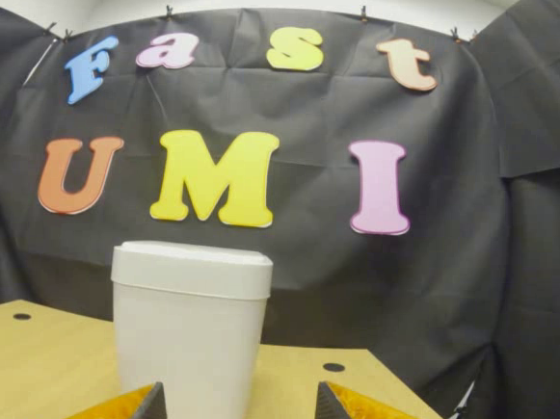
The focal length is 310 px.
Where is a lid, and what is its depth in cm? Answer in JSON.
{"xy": [177, 267], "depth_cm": 34.1}
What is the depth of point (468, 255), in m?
0.73
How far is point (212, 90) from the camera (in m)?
0.84
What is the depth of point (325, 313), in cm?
80.4
